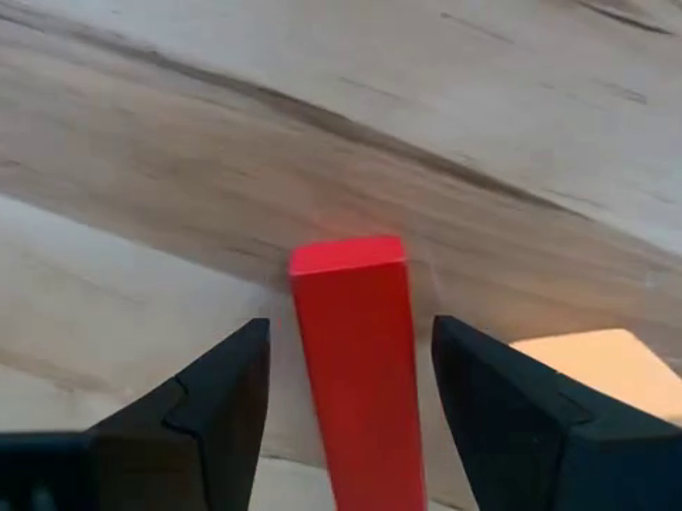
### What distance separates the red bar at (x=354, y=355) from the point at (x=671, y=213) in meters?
0.078 metres

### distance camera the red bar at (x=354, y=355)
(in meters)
0.102 metres

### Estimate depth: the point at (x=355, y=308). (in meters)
0.098 metres

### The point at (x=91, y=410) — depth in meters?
0.128 metres

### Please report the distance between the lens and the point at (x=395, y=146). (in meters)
0.102 metres

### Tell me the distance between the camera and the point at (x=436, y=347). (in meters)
0.102 metres

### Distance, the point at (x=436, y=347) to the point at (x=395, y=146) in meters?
0.045 metres

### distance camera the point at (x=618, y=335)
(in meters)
0.117 metres

